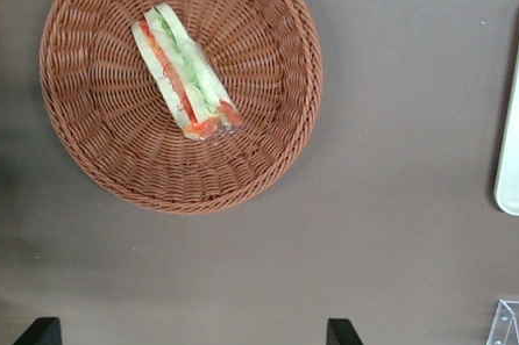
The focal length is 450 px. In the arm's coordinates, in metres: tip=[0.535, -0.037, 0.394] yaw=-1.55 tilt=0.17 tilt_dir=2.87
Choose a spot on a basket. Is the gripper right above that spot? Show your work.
Basket: at (234, 1)
Where the gripper would land: (234, 119)
Offset right in the image ≈ 0.001 m
Offset up in the image ≈ 0.130 m
Image right, in the arm's axes = (cos(yaw), sin(yaw)) = (cos(-1.55), sin(-1.55)) = (0.021, -1.000)
Image up, in the arm's axes = (-sin(yaw), cos(yaw)) = (1.000, 0.021)
Move = offset right × image right + offset up × image up = 0.001 × (0.021, -1.000) + 0.130 × (1.000, 0.021) = (0.130, 0.002) m
Target = tip + move = (0.535, -0.037) + (0.130, 0.002) = (0.665, -0.035) m
Length of the move = √(0.130² + 0.002²) = 0.130 m
Lined up (within 0.02 m)? 0.130 ≥ 0.02, so no
